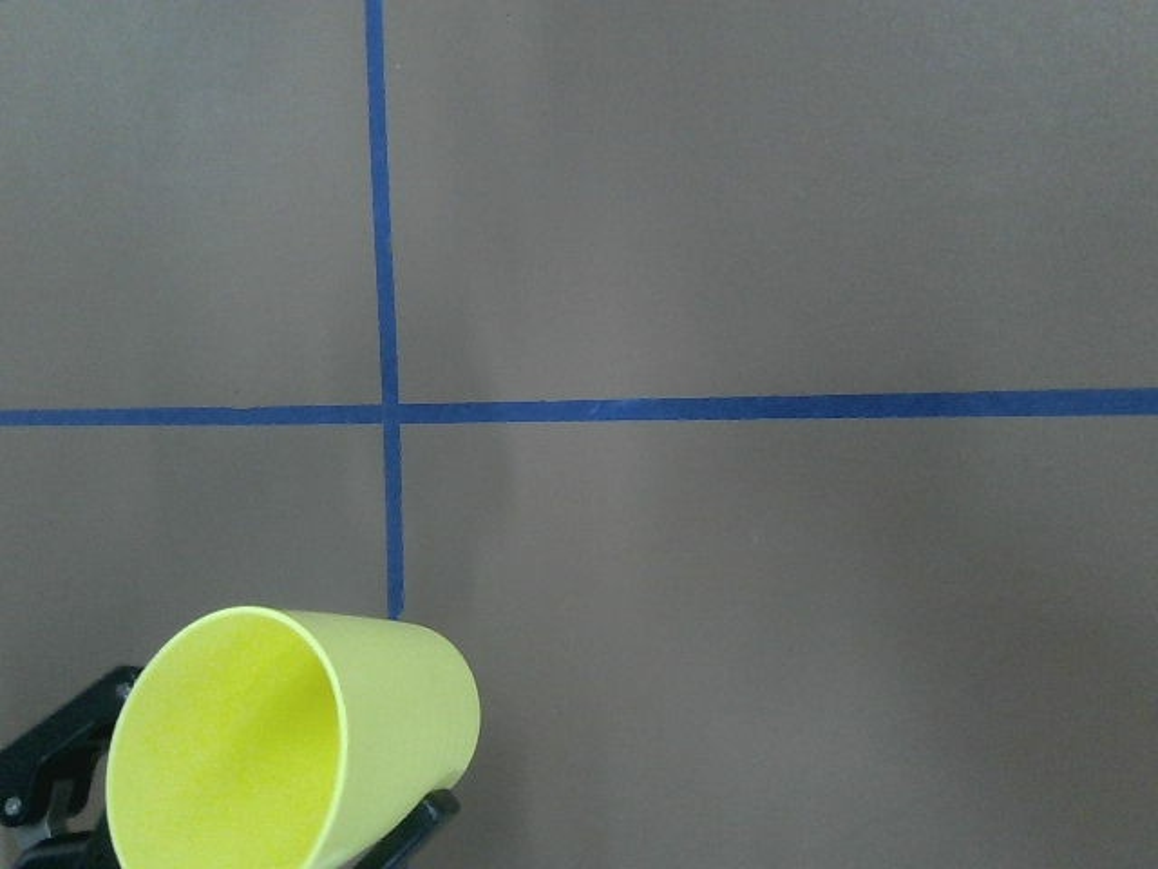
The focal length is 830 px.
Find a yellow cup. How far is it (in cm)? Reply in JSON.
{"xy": [279, 737], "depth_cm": 25.7}
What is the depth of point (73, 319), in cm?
50.1
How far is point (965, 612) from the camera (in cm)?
33.1
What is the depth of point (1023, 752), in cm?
32.6
